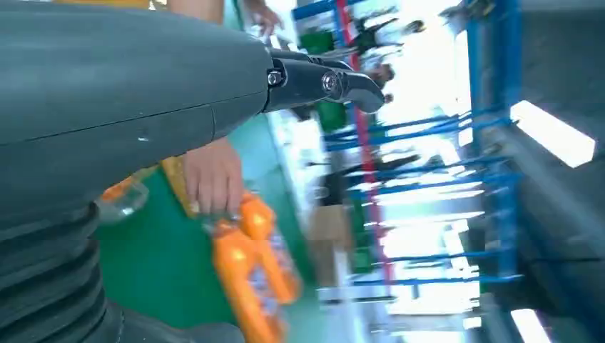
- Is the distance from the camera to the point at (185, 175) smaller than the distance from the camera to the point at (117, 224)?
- Nope.
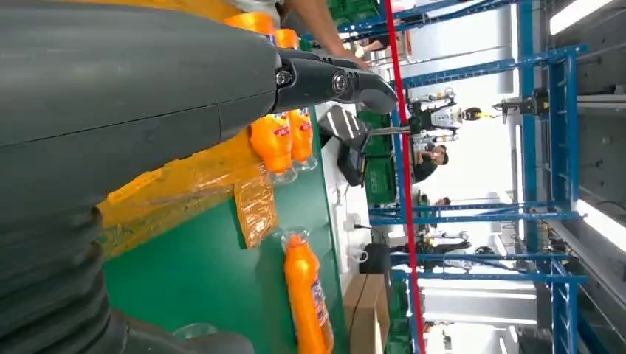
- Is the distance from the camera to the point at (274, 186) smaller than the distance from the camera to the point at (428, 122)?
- Yep.
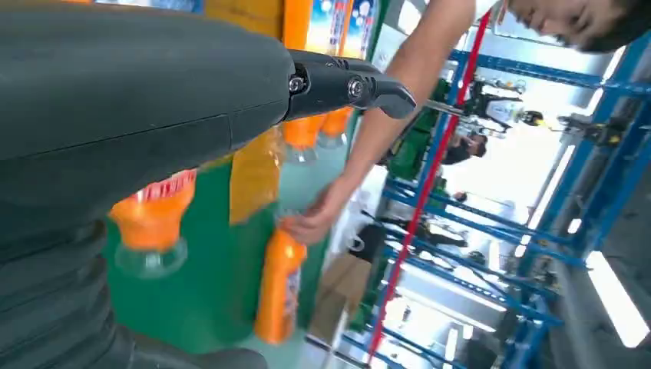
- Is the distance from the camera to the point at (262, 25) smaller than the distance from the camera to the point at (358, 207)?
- Yep.
